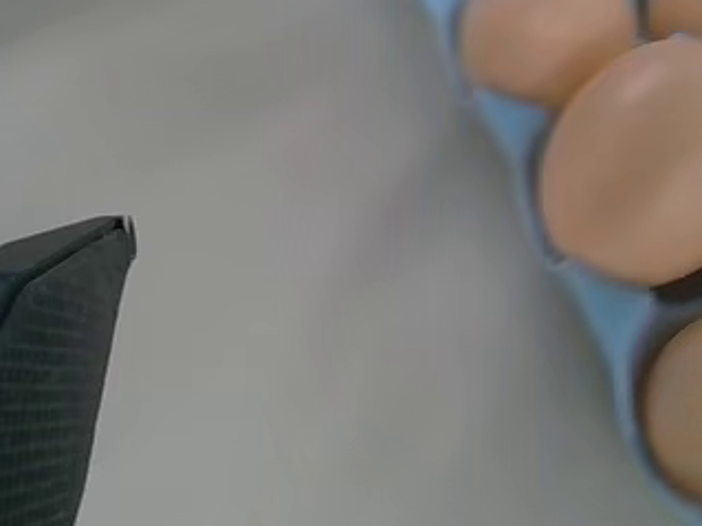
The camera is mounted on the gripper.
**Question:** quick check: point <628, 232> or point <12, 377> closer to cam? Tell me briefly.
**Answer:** Between point <628, 232> and point <12, 377>, the one more in the foreground is point <12, 377>.

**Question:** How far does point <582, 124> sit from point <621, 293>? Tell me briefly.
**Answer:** The distance from point <621, 293> to point <582, 124> is 3 centimetres.

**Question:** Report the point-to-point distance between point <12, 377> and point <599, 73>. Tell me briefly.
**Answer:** In the real scene, point <12, 377> and point <599, 73> are separated by 14 centimetres, point to point.

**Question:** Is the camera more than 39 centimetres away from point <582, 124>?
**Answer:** No

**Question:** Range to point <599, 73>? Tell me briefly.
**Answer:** The camera sees point <599, 73> at a depth of 18 centimetres.

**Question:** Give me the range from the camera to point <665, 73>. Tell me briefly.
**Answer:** From the viewpoint of this photo, point <665, 73> is 16 centimetres away.

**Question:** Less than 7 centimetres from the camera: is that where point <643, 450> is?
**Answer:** No

